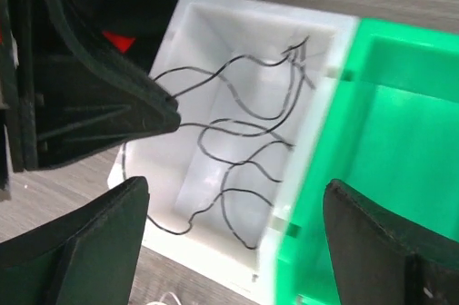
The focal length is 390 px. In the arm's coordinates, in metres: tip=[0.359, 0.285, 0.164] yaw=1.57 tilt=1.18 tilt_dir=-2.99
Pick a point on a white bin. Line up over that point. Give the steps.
White bin: pixel (222, 27)
Where the gripper would land: (280, 206)
Error right in the picture ≈ -0.042 m
Error up in the picture ≈ 0.127 m
Picture right, in the arm's axes = (cos(yaw), sin(yaw)) = (cos(1.57), sin(1.57)) = (0.001, 1.000)
Picture up, in the arm's axes = (-sin(yaw), cos(yaw)) = (-1.000, 0.001)
Move = error right · picture right + error up · picture up = -0.042 · (0.001, 1.000) + 0.127 · (-1.000, 0.001) = (-0.127, -0.042) m
Goal = tip + move = (0.359, 0.285) + (-0.127, -0.042) = (0.232, 0.243) m
Distance to move = √((-0.127)² + (-0.042)²) = 0.134 m
Lined up before moving (within 0.02 m)? 0.134 ≥ 0.02, so no
